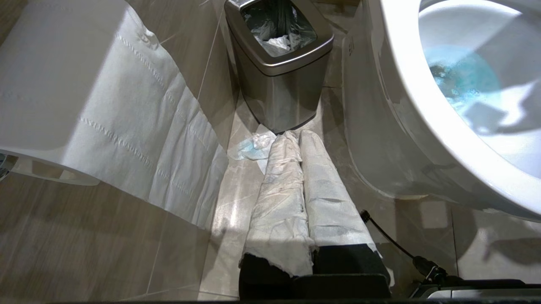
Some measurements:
Checking: how far is pixel (69,125) from my camera right now?
13.0cm

Looking at this photo, what's the depth of the paper roll @ (76,97)?
13.5cm

Please tell me the depth of the steel waste bin @ (279,63) as seen from the camera.
52.3cm

Depth reading at pixel (59,259)?
24.2cm

Checking: how far is pixel (519,12) from my camera right now?
48.3cm

distance camera pixel (406,210)
71.5cm

checking depth order, pixel (398,148) or pixel (135,214) nearer the camera?
pixel (135,214)

Is distance camera to pixel (475,245) smaller than 160cm?
yes

